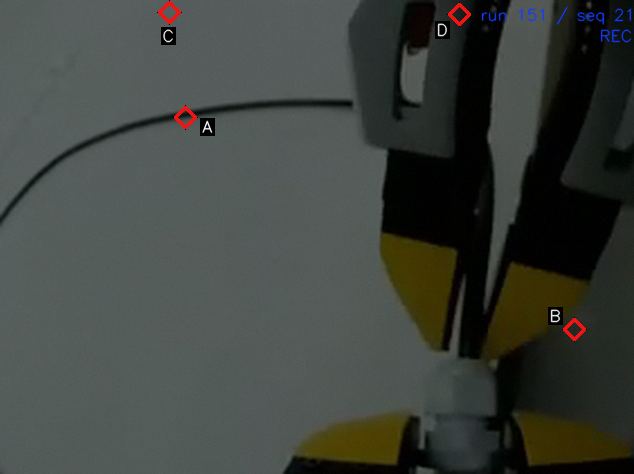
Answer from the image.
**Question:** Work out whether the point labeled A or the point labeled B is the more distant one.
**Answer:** Looks like the point labeled A.

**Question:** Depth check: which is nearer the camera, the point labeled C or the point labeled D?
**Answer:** the point labeled D

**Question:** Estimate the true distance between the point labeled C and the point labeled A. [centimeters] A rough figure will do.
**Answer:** 21 centimetres

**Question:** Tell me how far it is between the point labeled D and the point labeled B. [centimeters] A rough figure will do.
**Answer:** Just about 22 centimetres.

